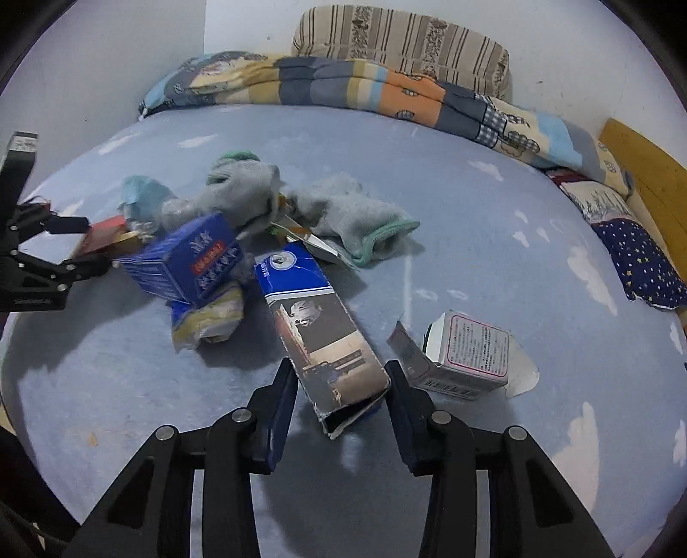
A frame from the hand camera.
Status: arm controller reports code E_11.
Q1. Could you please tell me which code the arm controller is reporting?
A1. The arm controller is reporting code E_11.

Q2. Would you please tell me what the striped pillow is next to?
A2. The striped pillow is just behind the folded patchwork quilt.

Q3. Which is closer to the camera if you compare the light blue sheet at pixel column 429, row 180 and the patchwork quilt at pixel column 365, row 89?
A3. light blue sheet

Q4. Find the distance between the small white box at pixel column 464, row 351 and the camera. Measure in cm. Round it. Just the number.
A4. 12

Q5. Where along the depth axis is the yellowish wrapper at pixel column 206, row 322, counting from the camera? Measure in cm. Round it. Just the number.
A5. 12

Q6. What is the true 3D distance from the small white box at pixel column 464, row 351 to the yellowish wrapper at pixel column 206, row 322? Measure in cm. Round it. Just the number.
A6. 13

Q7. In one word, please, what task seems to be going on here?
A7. Grasping

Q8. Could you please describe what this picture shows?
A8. A black gripper reaches toward a long box on a blue bed sheet, with other boxes, a wrapper and grey cloths nearby, another robot gripper at the left, and a quilt and pillows at the back.

